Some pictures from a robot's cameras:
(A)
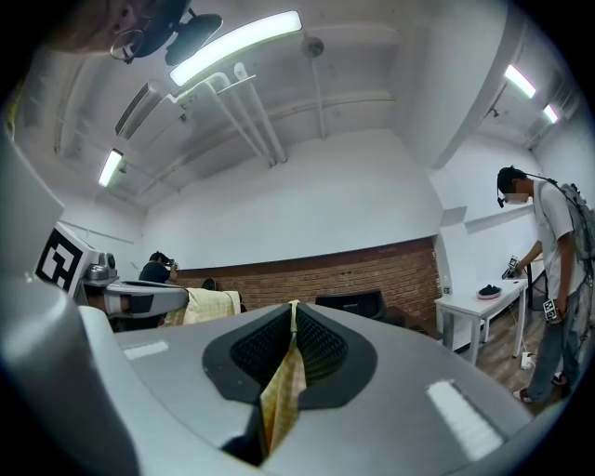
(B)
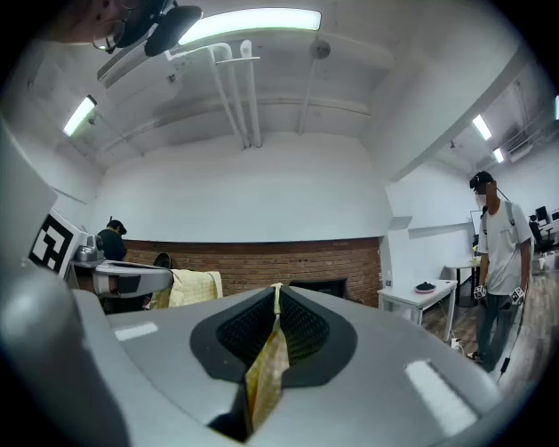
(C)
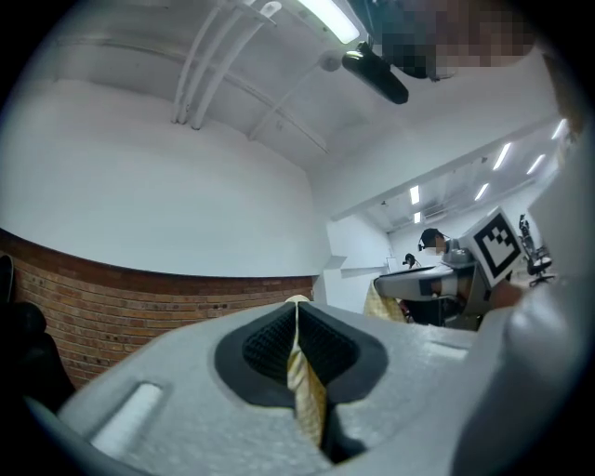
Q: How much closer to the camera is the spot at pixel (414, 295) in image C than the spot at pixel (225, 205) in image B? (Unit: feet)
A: 4.7 feet
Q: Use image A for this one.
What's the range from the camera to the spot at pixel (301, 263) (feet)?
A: 5.3 feet
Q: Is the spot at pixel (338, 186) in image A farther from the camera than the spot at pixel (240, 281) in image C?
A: yep
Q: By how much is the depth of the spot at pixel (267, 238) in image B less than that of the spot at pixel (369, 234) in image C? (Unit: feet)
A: 7.7 feet
